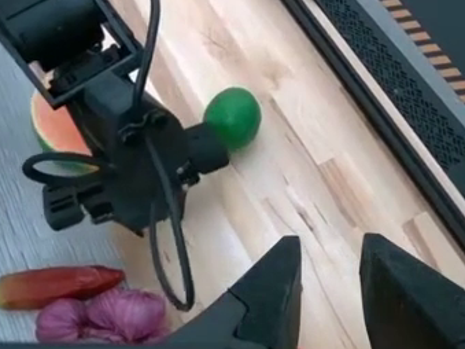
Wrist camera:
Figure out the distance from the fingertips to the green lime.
42.6 centimetres
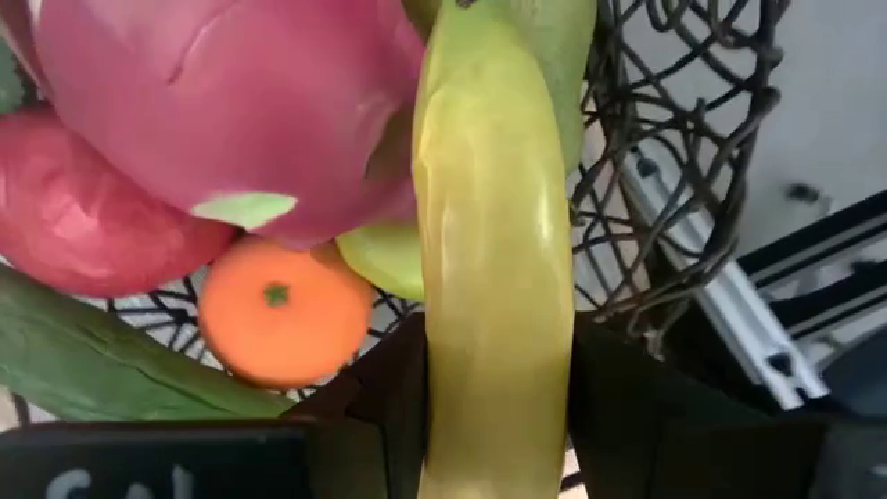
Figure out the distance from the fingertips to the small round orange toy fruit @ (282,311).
11.0 centimetres
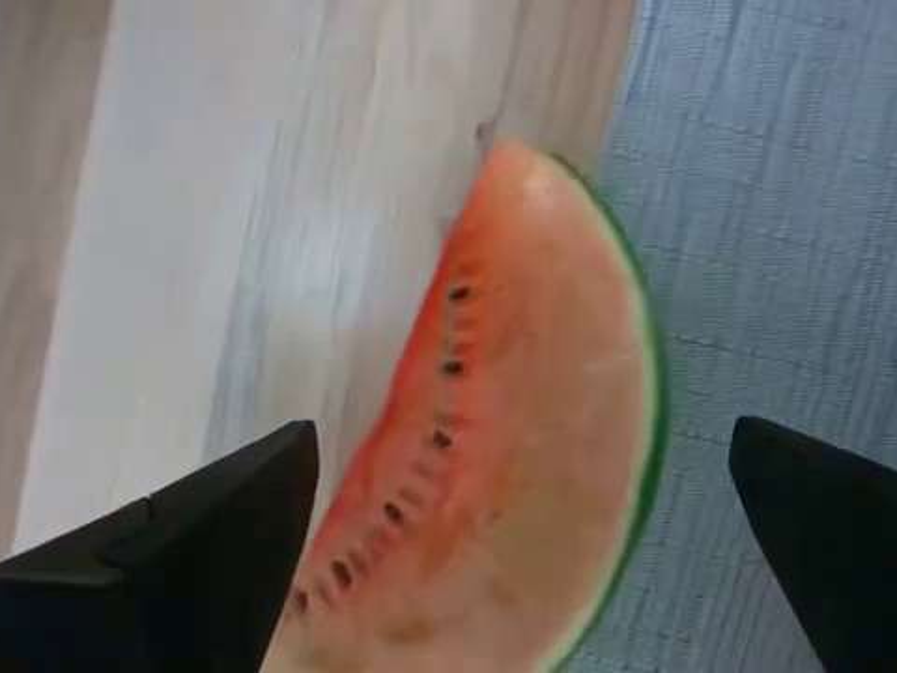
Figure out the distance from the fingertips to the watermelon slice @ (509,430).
1.7 centimetres
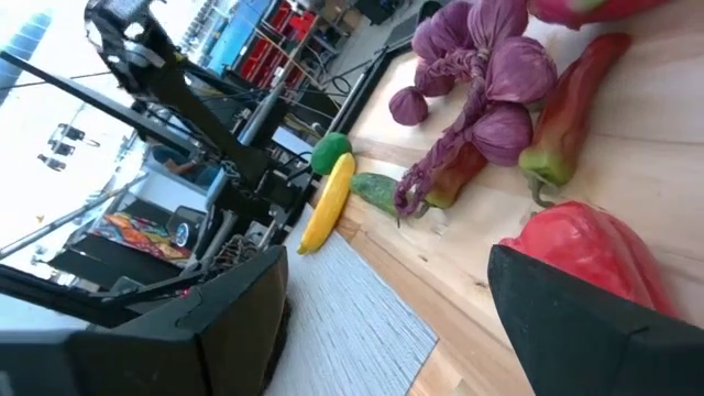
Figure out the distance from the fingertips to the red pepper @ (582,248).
8.2 centimetres
